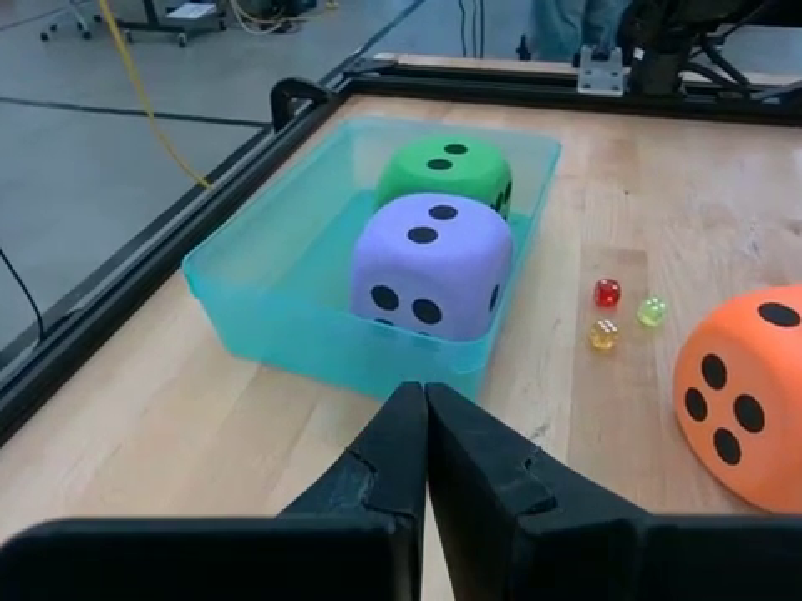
**Dragging both straight at the camera, does the orange die near (789, 364) reach it before the green die near (446, 164)?**
Yes

**Which wording, farther from or closer to, turns 'the orange die near (789, 364) is ___ the lens than the green die near (446, 164)' into a correct statement?**
Closer to

**Which direction, right or left as seen by the camera, moves the green die near (446, 164) horizontally farther from the orange die near (789, 364)?**
Left

**If the wrist camera were remounted upside down, on which side of the gripper would the orange die near (789, 364) show up in its photos, left or right?**
Left

